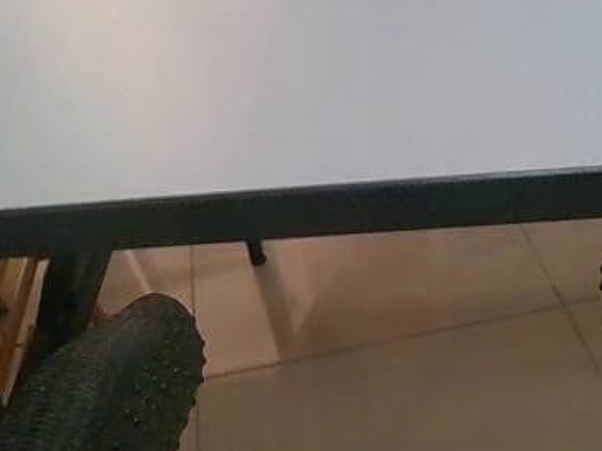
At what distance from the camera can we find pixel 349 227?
16.5cm

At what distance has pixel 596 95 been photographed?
15.3 centimetres

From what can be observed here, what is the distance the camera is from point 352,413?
85.5cm

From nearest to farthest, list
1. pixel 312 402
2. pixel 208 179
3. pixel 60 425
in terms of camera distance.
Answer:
pixel 60 425
pixel 208 179
pixel 312 402

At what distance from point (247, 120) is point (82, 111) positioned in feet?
0.153

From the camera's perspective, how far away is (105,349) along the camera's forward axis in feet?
0.256

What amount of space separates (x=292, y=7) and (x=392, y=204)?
0.077 metres

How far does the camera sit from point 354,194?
155 millimetres

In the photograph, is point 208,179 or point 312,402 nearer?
point 208,179

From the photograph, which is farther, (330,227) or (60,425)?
(330,227)

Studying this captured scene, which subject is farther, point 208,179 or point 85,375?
point 208,179

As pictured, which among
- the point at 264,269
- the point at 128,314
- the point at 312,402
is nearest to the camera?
the point at 128,314

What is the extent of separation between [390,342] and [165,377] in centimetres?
87.2

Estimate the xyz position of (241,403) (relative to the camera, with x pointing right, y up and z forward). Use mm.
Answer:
(-80, -240, 894)

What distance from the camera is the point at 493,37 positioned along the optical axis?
0.574ft

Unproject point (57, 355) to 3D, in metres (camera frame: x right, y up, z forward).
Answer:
(-0.028, -0.015, 0.079)

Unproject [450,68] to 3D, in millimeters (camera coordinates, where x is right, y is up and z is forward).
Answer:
(38, 39, 169)

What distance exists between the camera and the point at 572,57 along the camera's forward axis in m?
0.164

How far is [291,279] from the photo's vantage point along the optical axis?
1.061 meters

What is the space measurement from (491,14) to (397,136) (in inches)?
2.14

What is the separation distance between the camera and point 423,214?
0.159 m

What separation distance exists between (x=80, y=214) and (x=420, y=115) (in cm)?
8.5

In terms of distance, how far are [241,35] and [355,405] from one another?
735 mm
